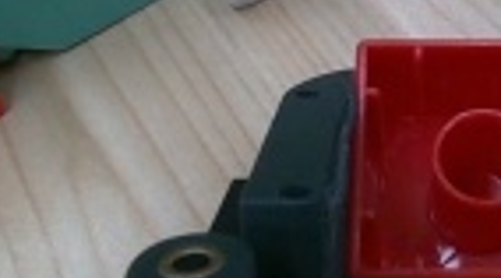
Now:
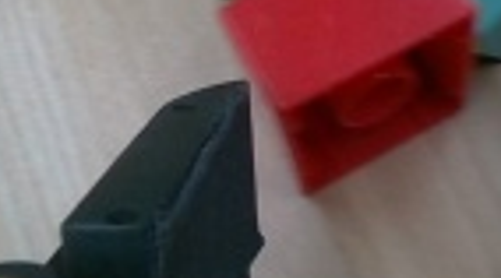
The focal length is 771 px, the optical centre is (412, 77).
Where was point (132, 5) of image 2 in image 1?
out of view
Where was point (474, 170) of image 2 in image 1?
[11, 174]
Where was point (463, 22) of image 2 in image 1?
out of view
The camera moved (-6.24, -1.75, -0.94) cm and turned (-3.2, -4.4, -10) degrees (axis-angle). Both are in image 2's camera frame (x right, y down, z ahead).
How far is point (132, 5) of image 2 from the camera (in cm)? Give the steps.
Same point in image 1: out of view, so can't triangulate
Estimated depth: about 14.4 cm
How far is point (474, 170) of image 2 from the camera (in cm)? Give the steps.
Same point in image 1: (11, 174)
Lens distortion: small
Corrected for the turn = (11, 174) rotated by (3.2, 4.4, 10) degrees = (78, 65)
Parallax in x = 78 - 474 = -396 px
Pixels from centre = 78 - 412 = -334 px
Depth = (focal length * move right - pixels from centre * move ahead) / parallax = (771 * (-6.24) - (-334) * (-0.94)) / (-396) = (-4811.04 - 313.96) / (-396) = -5125 / (-396) = 12.9 cm
